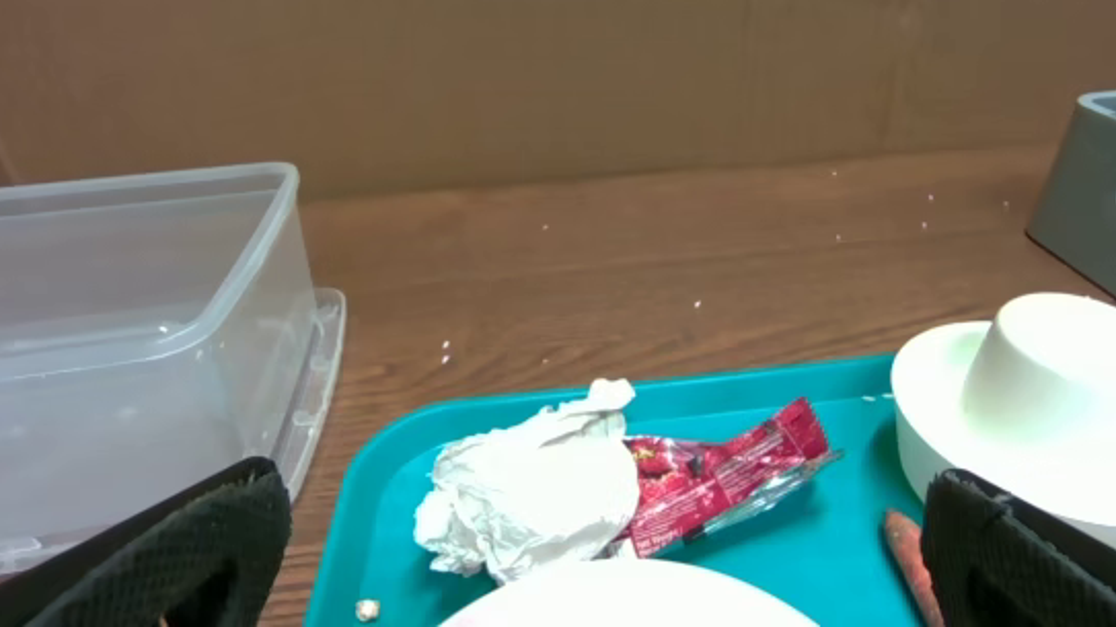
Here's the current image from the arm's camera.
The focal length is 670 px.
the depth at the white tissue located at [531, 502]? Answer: 0.25m
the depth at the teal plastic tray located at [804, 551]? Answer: 0.27m
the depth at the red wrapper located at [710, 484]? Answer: 0.28m
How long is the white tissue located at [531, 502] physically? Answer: 0.09m
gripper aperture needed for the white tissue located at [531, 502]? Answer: 0.05m
